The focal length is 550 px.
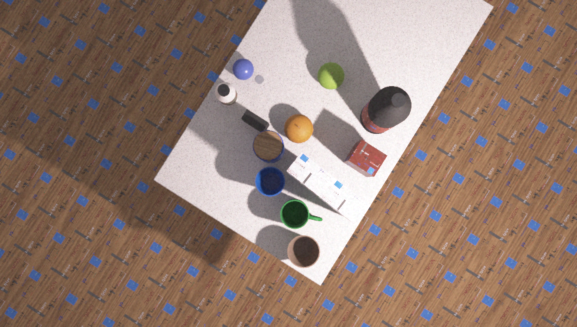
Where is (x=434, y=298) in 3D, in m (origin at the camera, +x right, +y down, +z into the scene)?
(0.546, 0.505, 2.052)

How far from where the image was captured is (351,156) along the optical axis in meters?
1.320

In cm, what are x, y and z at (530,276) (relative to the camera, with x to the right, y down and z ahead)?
(90.4, 42.4, 205.2)

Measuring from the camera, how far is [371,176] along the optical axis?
133.5 cm

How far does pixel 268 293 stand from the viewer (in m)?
2.058

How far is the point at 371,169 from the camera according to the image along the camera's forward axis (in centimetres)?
131.8

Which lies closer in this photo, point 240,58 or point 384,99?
point 384,99

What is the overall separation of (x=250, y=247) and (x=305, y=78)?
0.832 metres

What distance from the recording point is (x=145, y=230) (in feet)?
6.794

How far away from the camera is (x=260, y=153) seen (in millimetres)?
1309

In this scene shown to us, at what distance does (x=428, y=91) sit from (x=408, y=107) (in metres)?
0.284

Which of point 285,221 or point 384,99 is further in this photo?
point 285,221

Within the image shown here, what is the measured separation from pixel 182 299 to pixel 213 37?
999mm

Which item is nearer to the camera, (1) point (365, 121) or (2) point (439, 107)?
(1) point (365, 121)

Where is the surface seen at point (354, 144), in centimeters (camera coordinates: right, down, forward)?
(17.3, -4.9, 143.5)

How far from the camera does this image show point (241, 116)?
4.801 ft

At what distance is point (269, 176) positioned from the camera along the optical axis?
1453 mm

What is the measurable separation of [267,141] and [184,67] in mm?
912

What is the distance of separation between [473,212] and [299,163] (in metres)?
1.122

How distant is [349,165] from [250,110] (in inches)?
11.65

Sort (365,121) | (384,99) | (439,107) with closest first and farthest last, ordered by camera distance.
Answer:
(384,99), (365,121), (439,107)

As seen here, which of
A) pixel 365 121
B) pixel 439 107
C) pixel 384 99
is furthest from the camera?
pixel 439 107

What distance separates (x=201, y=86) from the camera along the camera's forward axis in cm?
208.9
